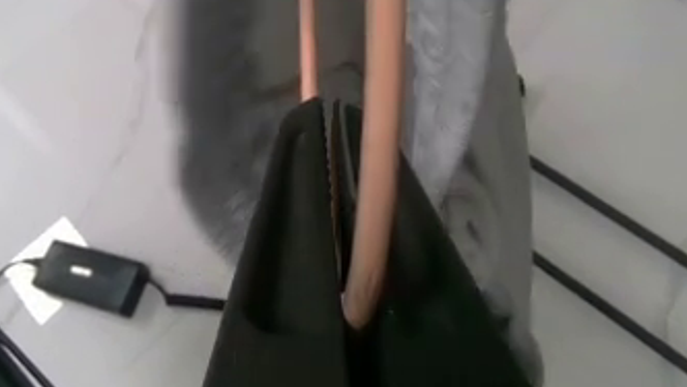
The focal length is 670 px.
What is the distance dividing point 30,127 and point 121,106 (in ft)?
0.701

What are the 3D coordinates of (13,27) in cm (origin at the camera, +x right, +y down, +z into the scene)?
(-82.6, -41.4, 157.2)

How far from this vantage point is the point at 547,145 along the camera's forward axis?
125.9 cm

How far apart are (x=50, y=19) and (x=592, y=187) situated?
1281 millimetres

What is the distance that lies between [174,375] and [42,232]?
16.36 inches

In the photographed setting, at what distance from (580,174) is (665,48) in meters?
0.326

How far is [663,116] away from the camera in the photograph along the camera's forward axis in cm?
125.4

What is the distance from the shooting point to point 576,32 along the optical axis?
4.475ft

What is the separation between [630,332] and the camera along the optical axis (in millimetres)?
1094

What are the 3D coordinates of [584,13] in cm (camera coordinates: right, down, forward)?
(48.5, -36.6, 138.2)

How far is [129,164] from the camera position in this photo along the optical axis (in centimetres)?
134.6

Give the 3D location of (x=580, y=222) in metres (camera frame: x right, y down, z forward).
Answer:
(0.397, 0.046, 1.182)

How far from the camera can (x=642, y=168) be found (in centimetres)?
121.5

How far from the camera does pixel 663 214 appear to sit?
46.16 inches

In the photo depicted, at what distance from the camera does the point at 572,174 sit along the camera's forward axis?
1.226 meters

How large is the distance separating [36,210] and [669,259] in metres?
1.162

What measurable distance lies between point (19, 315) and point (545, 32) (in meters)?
1.168

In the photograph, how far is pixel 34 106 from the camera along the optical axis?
1442mm
